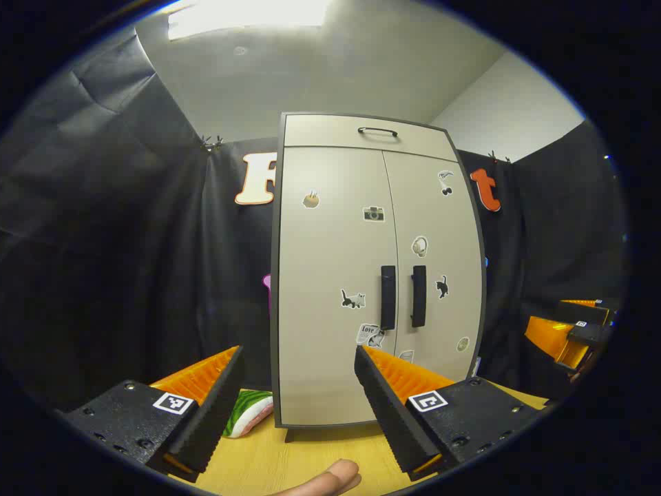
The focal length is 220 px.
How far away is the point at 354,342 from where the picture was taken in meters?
0.409

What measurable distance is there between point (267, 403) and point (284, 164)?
31.27 inches

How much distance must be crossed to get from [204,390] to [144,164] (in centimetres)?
73.2

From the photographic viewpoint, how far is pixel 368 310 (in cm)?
42.3

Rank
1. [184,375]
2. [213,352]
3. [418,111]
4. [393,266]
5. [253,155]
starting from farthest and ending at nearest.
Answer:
[418,111] > [253,155] > [213,352] > [393,266] > [184,375]

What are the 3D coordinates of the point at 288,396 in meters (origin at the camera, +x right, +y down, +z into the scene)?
(-0.078, 0.367, 0.371)

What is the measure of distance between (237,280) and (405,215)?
0.665 meters

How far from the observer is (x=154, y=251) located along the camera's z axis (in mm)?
538

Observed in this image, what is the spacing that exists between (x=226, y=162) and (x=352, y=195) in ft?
2.493

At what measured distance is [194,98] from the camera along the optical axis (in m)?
1.224

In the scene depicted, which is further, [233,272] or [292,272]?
[233,272]

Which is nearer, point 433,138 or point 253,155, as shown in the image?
point 433,138

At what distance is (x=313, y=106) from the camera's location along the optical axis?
5.566 ft

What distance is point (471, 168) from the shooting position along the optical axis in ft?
3.140

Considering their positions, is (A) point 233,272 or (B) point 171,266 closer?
(B) point 171,266

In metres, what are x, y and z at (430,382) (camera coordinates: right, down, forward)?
(0.057, 0.079, 0.087)

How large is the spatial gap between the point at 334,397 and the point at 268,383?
0.529 meters

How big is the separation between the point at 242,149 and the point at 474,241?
1049mm

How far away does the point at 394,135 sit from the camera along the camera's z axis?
535mm

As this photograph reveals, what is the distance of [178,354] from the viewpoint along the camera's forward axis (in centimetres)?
58.3

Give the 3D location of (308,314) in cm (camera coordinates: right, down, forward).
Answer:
(-4.1, 14.7, 40.9)

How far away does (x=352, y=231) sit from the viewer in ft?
1.483

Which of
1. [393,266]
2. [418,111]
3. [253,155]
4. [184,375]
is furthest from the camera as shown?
[418,111]
